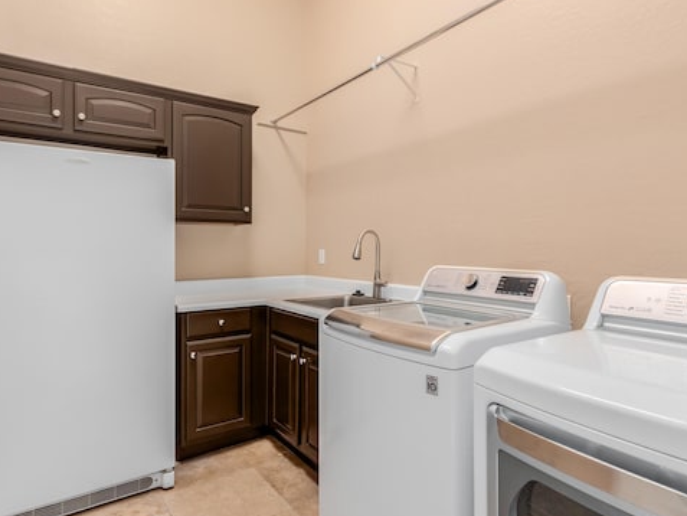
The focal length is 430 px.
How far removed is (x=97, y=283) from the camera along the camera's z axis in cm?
202

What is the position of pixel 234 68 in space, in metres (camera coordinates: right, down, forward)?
(-0.80, -1.40, 3.16)

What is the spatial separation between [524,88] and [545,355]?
132 centimetres

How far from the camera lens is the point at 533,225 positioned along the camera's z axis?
180cm

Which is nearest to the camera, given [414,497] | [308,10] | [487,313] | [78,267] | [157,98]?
[414,497]

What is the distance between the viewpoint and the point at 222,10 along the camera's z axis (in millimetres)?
3099

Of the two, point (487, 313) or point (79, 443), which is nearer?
point (487, 313)

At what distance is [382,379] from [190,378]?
146 cm

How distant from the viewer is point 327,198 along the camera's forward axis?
3.20m

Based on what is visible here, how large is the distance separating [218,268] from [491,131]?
6.75 ft

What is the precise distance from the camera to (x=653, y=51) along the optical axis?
4.62 ft

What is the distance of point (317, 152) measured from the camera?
3318 millimetres

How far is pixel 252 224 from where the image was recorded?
3257 mm

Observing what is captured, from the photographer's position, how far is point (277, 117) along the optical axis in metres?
3.34

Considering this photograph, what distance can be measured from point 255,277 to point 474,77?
2.05 m

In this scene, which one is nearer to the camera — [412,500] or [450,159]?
[412,500]

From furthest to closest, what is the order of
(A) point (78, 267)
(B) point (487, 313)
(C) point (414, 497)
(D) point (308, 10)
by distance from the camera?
1. (D) point (308, 10)
2. (A) point (78, 267)
3. (B) point (487, 313)
4. (C) point (414, 497)

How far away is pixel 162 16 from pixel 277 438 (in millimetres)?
2838

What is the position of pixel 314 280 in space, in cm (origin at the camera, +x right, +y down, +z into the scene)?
(-22, 17, 330)

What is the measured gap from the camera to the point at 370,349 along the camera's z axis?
4.55ft

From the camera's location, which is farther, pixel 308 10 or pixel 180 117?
pixel 308 10

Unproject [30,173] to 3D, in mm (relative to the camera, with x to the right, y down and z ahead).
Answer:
(-1323, -360, 1858)

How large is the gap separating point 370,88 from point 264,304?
1517mm
